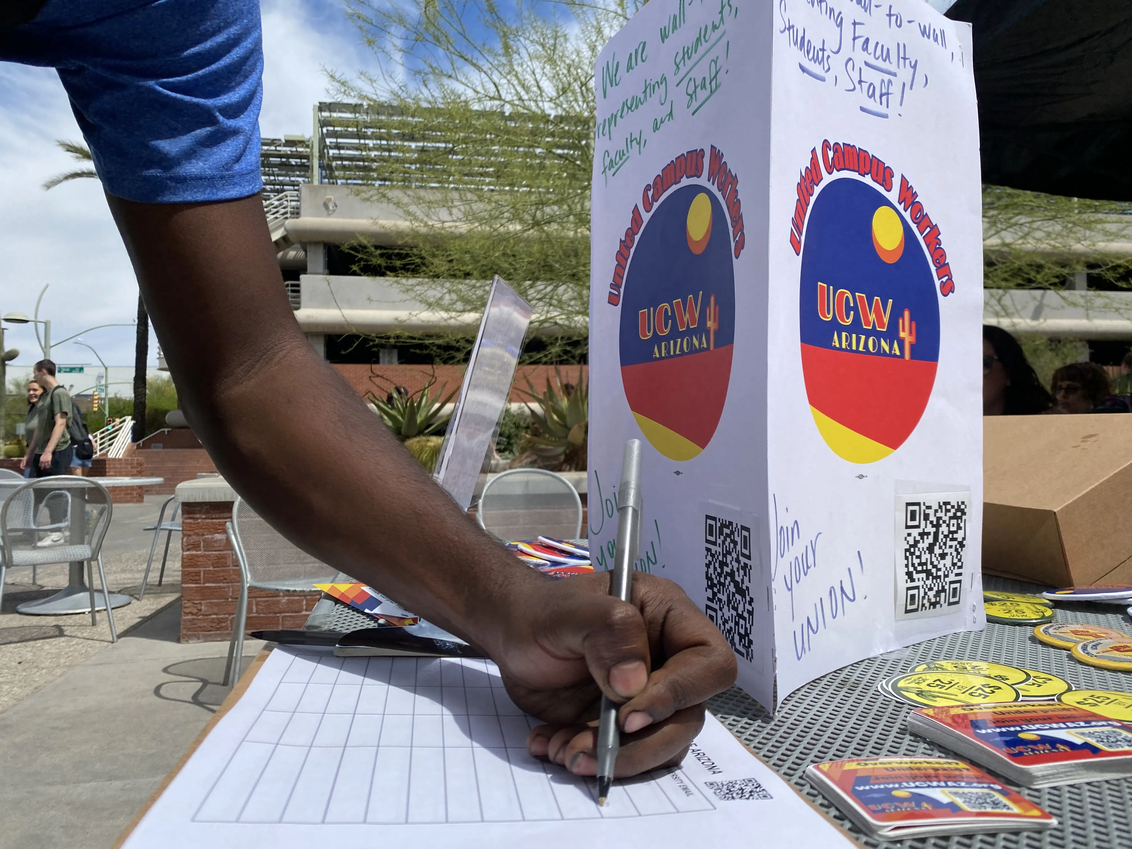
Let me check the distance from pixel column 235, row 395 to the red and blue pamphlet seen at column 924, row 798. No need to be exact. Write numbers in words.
Three hundred sixty-eight millimetres.
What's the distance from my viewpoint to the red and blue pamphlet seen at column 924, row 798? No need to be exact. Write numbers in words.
Four hundred one millimetres.
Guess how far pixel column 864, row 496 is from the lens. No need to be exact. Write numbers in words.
Five hundred seventy-three millimetres.
